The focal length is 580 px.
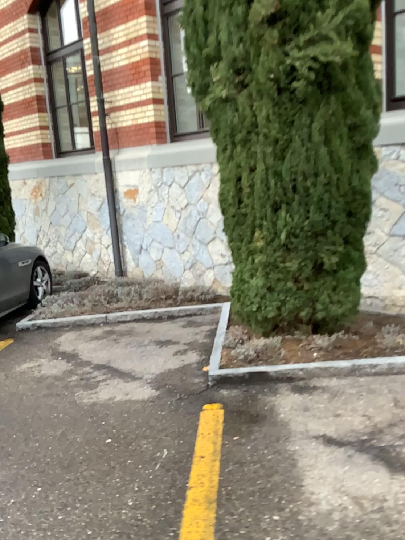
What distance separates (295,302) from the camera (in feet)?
13.7

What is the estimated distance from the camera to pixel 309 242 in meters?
4.05

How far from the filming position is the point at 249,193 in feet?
13.4

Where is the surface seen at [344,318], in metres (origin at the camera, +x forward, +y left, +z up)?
(4.37, -1.09, -0.37)

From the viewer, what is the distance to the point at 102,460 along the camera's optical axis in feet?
10.1

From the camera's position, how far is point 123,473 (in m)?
2.91

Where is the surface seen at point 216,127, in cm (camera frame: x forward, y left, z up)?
(412, -10, 101)

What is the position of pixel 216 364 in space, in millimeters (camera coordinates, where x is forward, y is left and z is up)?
(4133, -102, -686)

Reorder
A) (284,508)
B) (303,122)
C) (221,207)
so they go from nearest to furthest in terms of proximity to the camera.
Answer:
(284,508), (303,122), (221,207)

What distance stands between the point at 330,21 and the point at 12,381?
11.3 ft

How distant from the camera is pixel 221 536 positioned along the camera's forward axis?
230 centimetres

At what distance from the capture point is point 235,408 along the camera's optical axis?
360cm

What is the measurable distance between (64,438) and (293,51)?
109 inches

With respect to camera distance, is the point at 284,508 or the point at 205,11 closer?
the point at 284,508

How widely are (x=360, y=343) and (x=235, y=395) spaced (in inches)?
42.0

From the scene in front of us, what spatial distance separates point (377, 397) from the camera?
11.5 feet

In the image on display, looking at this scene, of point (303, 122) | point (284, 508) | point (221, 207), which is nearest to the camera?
point (284, 508)

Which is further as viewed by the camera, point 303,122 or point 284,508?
point 303,122

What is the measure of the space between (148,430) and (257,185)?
1799 millimetres

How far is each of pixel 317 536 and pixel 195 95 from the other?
309 cm

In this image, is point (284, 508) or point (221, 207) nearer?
point (284, 508)

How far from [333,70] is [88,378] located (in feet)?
9.26

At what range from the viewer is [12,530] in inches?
99.1
